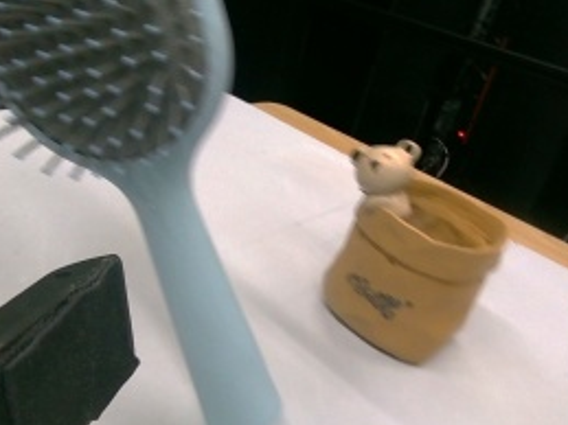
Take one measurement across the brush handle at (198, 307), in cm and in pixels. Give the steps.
Real size ≈ 2.3 cm
Endpoints: (172, 317), (234, 296)
Apparent size = √((234 - 172)² + (317 - 296)²) = 65 px
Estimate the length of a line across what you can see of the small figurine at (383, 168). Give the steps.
Real size ≈ 3.0 cm
Endpoints: (377, 207), (387, 144)
Apparent size = √((387 - 377)² + (207 - 144)²) = 64 px
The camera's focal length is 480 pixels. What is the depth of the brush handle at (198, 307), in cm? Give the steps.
Distance from the camera = focal length · real size / apparent size = 480 · 2.3 / 65 = 17.0 cm
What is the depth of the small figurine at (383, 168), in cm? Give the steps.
Distance from the camera = focal length · real size / apparent size = 480 · 3.0 / 64 = 22.5 cm
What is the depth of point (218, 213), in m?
0.35
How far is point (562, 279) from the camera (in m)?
0.37
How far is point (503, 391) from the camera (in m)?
0.26
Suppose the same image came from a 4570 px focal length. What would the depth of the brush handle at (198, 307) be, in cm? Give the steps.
Distance from the camera = focal length · real size / apparent size = 4570 · 2.3 / 65 = 161.7 cm
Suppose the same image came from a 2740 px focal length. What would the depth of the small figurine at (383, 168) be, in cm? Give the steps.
Distance from the camera = focal length · real size / apparent size = 2740 · 3.0 / 64 = 128.4 cm
